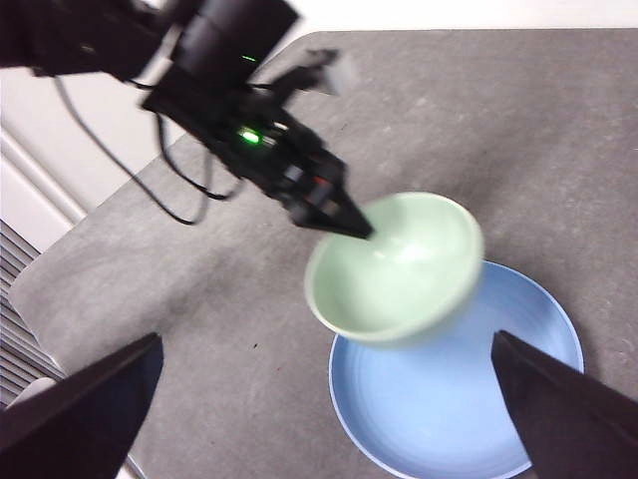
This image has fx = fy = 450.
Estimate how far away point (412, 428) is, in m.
0.35
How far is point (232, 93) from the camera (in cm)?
30.1
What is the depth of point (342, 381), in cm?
39.0
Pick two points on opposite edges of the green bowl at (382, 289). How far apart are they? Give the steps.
Physical span ≈ 13.6 cm
Opposite edges: (325, 325), (472, 215)
Apparent span = sqrt((472 - 325)^2 + (325 - 215)^2) = 184 px
